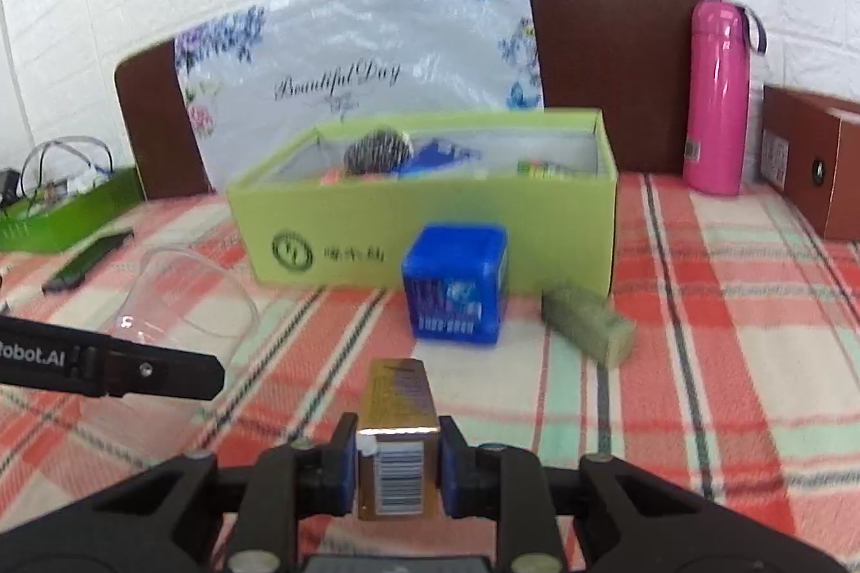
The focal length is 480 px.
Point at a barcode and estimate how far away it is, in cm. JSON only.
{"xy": [398, 460], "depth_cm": 11.8}
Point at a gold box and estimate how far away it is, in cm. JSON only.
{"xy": [398, 425], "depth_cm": 12.1}
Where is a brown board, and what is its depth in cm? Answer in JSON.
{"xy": [614, 24], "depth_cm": 39.8}
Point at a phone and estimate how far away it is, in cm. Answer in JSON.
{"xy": [74, 272], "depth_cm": 50.0}
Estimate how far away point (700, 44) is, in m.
0.343
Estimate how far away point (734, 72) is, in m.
0.328
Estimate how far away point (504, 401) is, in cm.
24.4
